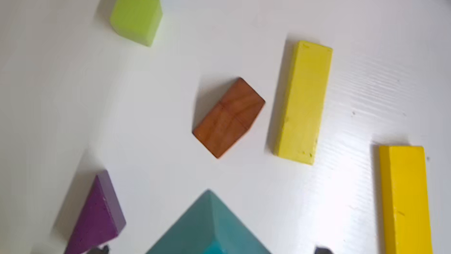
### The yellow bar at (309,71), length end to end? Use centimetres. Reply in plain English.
The overall length of the yellow bar at (309,71) works out to 9 cm.

